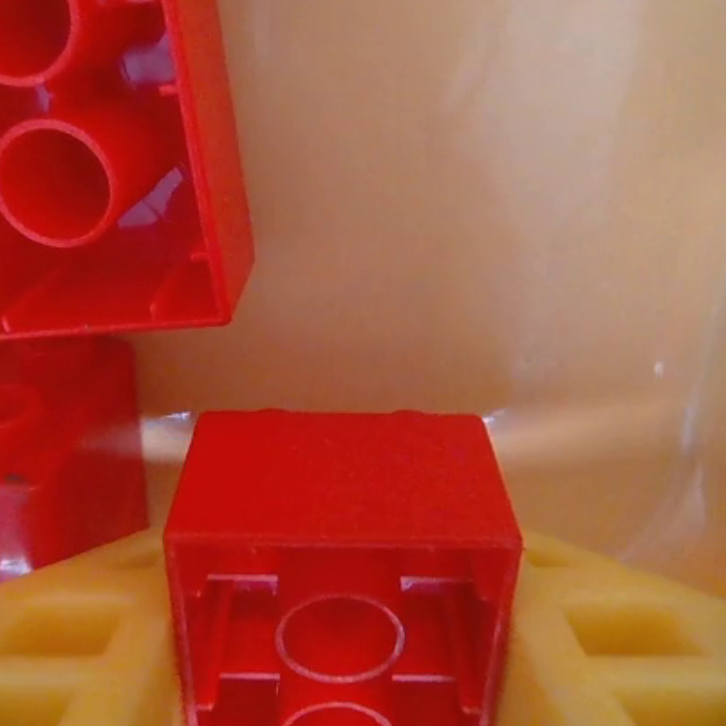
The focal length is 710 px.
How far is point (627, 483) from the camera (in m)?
0.106
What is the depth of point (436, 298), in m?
0.095
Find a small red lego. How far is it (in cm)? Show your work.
Pixel: (344, 549)
Edge pixels: (168, 568), (517, 568)
Span in the image = 517 - 168 = 349 px
Physical span ≈ 3.4 cm
Distance from the camera = focal length * physical span / span in the image = 710 * 3.4 / 349 = 6.9 cm
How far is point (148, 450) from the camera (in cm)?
10.6
